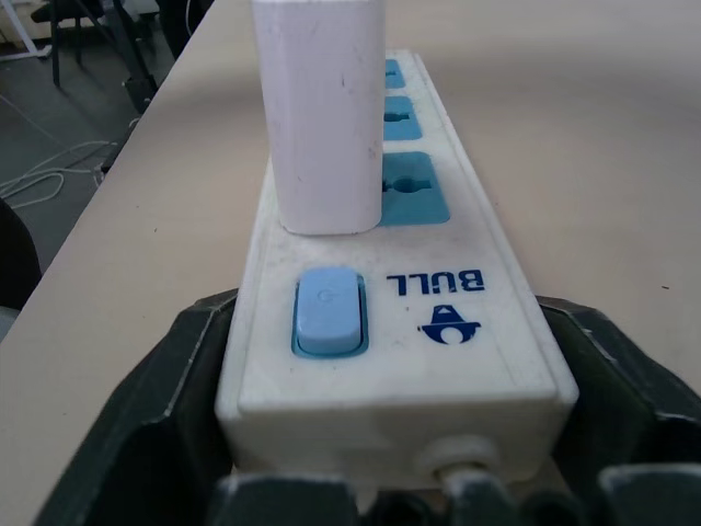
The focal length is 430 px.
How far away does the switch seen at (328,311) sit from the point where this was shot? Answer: 7.2 centimetres.
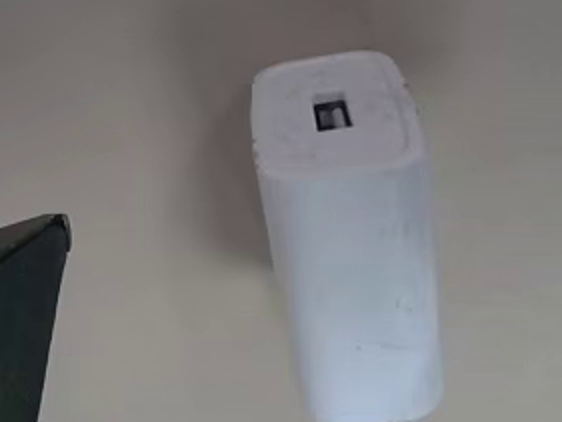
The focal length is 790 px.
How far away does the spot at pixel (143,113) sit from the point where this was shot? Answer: 12.2 centimetres.
